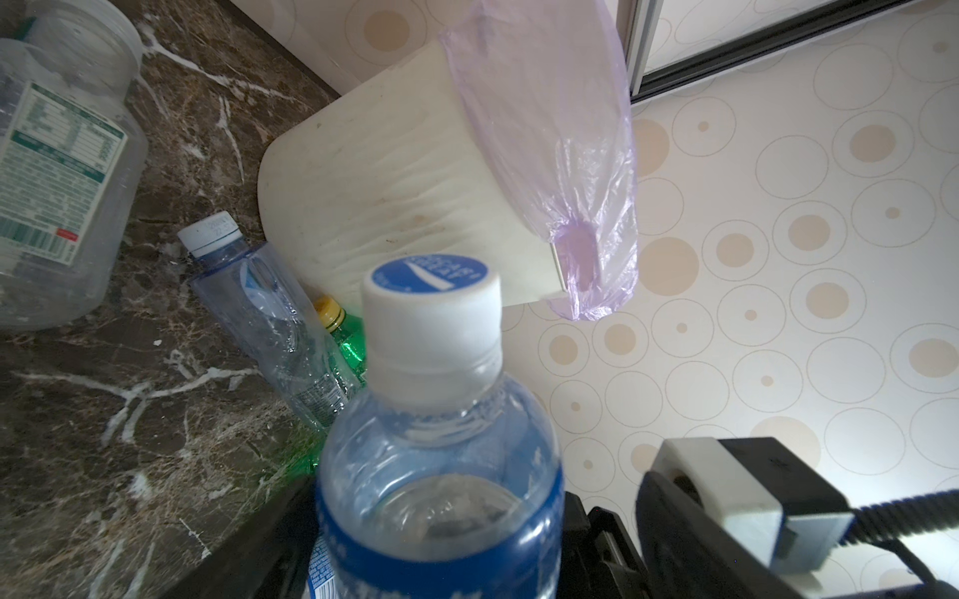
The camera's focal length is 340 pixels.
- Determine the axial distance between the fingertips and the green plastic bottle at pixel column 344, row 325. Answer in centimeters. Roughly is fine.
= 22
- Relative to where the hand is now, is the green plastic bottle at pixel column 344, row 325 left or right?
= left
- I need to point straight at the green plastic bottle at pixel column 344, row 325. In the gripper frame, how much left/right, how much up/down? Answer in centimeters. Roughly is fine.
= left: 12, down: 8
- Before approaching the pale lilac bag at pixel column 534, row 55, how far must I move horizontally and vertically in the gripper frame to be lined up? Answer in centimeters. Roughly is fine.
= right: 4, up: 12
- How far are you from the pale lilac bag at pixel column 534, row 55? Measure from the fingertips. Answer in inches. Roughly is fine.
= 9
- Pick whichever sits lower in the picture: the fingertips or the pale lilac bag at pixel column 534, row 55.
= the fingertips
